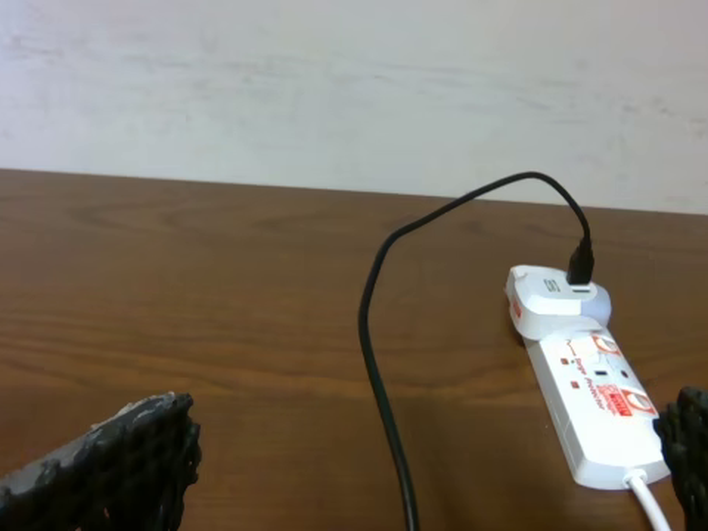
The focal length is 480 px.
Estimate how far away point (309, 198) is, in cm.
61.4
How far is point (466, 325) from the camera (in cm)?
40.1
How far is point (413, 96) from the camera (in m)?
0.564
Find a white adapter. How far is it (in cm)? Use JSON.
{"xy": [604, 412], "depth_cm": 30.0}
